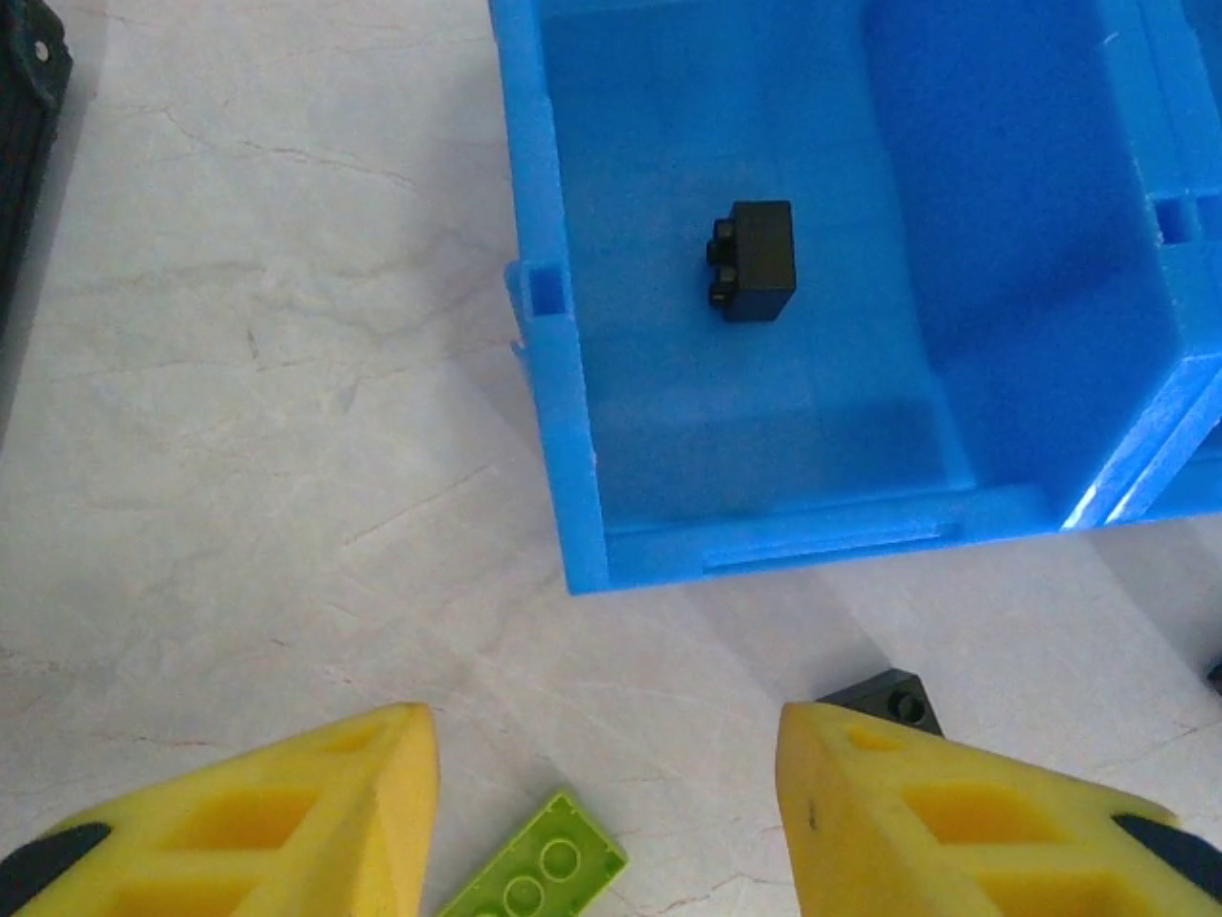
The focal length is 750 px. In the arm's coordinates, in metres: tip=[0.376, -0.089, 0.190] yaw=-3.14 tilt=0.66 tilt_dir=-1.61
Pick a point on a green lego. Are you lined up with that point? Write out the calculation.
Green lego: at (562, 860)
Going straight down, the gripper lands at: (586, 665)
Offset right in the image ≈ -0.008 m
Offset up in the image ≈ -0.061 m
Image right, in the arm's axes = (cos(yaw), sin(yaw)) = (cos(-3.14), sin(-3.14)) = (-1.000, -0.002)
Image up, in the arm's axes = (-sin(yaw), cos(yaw)) = (0.002, -1.000)
Move = offset right * image right + offset up * image up = -0.008 * (-1.000, -0.002) + (-0.061) * (0.002, -1.000) = (0.008, 0.061) m
Goal = tip + move = (0.376, -0.089) + (0.008, 0.061) = (0.384, -0.028) m
Distance to move = sqrt(0.008^2 + 0.061^2) = 0.062 m
Lined up (within 0.02 m)? 0.062 >= 0.02, so no
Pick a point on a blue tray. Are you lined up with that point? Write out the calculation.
Blue tray: at (990, 362)
Going straight down, the gripper lands at: (586, 665)
Offset right in the image ≈ 0.129 m
Offset up in the image ≈ 0.094 m
Image right, in the arm's axes = (cos(yaw), sin(yaw)) = (cos(-3.14), sin(-3.14)) = (-1.000, -0.002)
Image up, in the arm's axes = (-sin(yaw), cos(yaw)) = (0.002, -1.000)
Move = offset right * image right + offset up * image up = 0.129 * (-1.000, -0.002) + 0.094 * (0.002, -1.000) = (-0.129, -0.094) m
Goal = tip + move = (0.376, -0.089) + (-0.129, -0.094) = (0.247, -0.183) m
Distance to move = sqrt((-0.129)^2 + (-0.094)^2) = 0.160 m
Lined up (within 0.02 m)? 0.160 >= 0.02, so no
